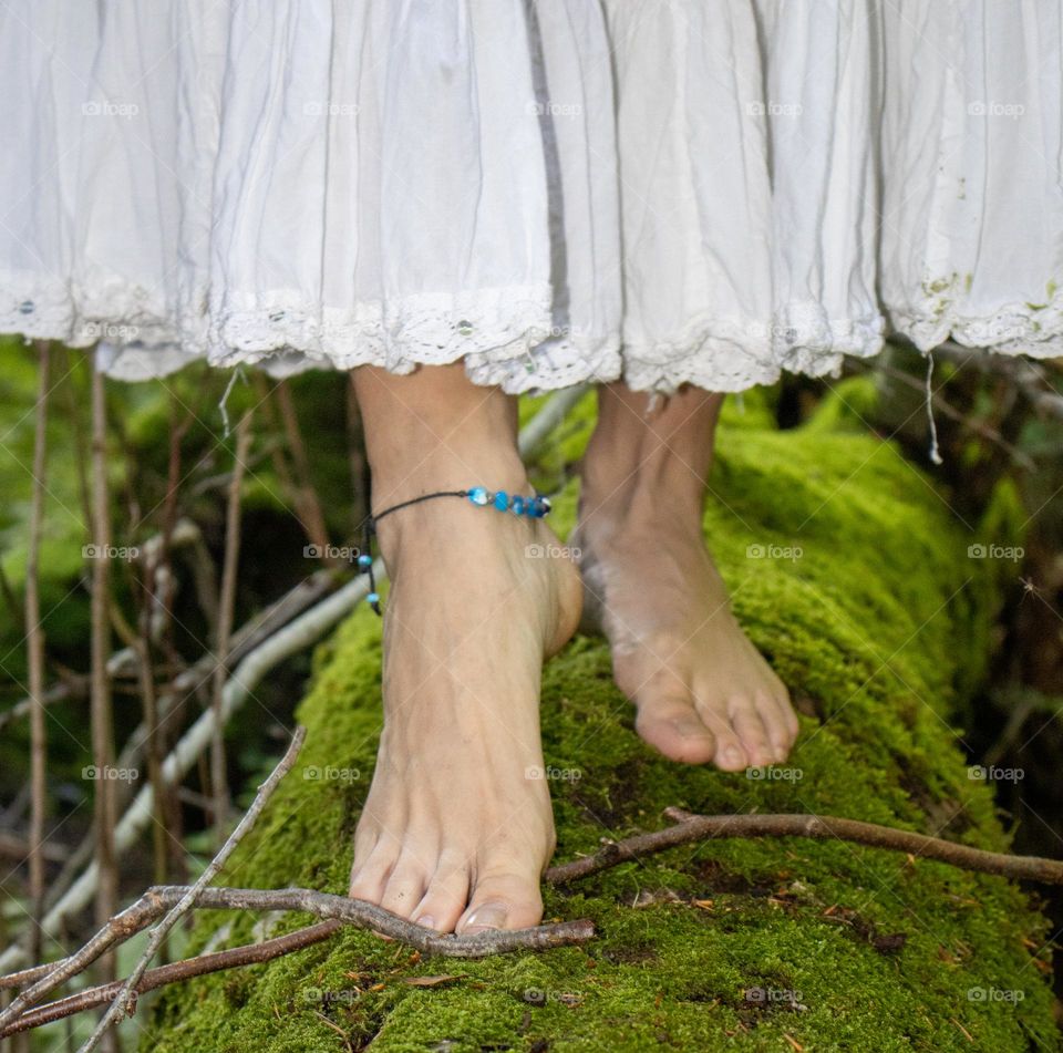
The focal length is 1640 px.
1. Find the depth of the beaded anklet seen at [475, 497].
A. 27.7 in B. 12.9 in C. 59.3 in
A.
